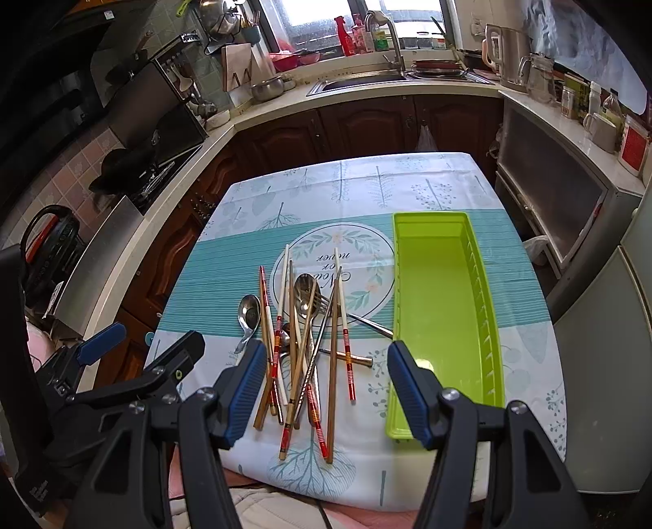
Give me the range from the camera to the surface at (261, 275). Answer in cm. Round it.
40 centimeters
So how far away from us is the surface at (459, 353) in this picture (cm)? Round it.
25 centimeters
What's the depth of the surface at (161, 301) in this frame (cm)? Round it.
54 centimeters
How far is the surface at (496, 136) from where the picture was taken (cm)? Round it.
70 centimeters
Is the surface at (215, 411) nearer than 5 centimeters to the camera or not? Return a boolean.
False
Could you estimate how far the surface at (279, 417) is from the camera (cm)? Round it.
26 centimeters
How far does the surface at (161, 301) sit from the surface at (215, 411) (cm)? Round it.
60 centimeters
